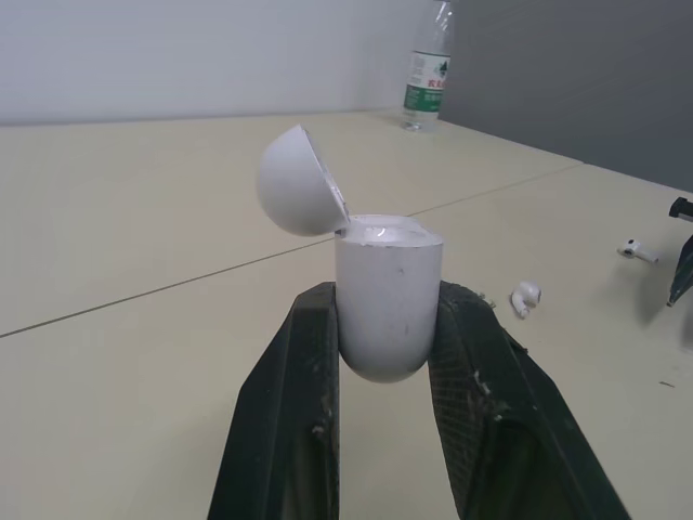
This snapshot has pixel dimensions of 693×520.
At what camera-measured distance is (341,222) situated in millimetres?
83

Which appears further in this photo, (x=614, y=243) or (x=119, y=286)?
(x=614, y=243)

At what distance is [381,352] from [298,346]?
17 millimetres

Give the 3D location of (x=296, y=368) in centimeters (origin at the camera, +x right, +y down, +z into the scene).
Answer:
(-0.8, 1.6, 6.5)

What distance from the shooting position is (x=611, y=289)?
12.61 inches

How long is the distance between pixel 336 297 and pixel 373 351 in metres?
0.013

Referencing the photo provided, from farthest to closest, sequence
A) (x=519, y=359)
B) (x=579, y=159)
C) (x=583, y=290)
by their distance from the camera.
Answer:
(x=579, y=159), (x=583, y=290), (x=519, y=359)

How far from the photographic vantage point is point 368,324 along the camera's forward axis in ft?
0.254

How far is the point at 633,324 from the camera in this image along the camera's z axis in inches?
11.19

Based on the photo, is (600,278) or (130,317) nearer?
(130,317)

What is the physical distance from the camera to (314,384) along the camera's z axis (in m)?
0.063

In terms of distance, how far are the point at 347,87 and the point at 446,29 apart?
0.203 metres

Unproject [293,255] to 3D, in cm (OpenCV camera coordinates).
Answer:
(-3.9, -0.4, 31.1)

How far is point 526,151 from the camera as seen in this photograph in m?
0.715

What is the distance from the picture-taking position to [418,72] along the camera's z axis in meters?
0.689

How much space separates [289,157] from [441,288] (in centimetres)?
3.9

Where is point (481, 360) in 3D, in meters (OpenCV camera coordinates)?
(0.020, 0.015, 0.065)

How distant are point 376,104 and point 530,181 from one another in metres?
0.411

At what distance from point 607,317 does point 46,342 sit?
337 millimetres

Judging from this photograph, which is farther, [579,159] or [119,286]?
[579,159]

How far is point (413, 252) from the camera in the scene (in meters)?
0.074

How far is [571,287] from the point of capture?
316 millimetres

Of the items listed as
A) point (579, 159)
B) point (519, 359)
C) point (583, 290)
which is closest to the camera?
point (519, 359)
